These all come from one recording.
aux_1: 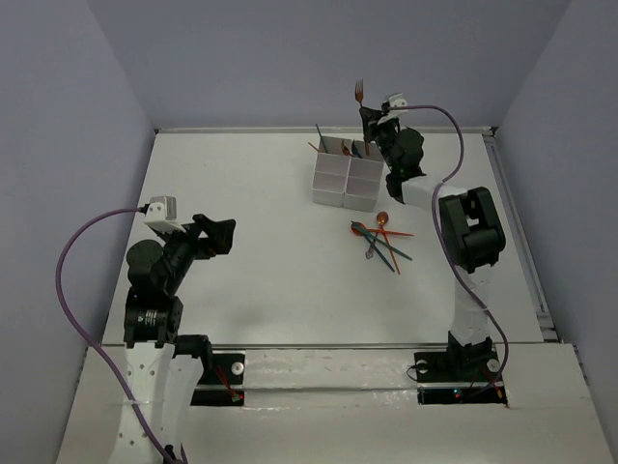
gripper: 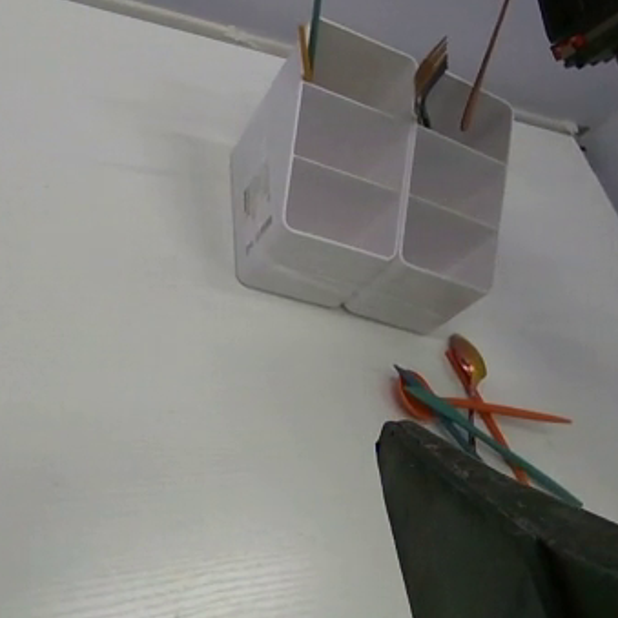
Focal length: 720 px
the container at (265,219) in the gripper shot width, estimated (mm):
216
